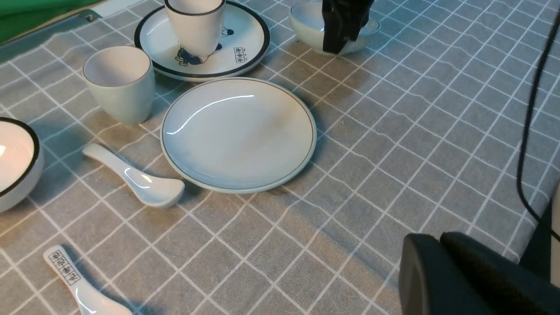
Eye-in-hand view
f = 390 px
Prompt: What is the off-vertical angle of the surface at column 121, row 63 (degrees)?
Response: roughly 37 degrees

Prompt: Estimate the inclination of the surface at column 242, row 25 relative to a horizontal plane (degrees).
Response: roughly 25 degrees

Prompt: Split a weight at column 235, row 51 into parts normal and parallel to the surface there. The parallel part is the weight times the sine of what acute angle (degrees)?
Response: roughly 2 degrees

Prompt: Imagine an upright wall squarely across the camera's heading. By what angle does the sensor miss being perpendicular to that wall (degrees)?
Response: roughly 39 degrees

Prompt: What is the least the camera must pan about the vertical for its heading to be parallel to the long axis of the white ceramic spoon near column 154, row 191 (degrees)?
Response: roughly 59 degrees

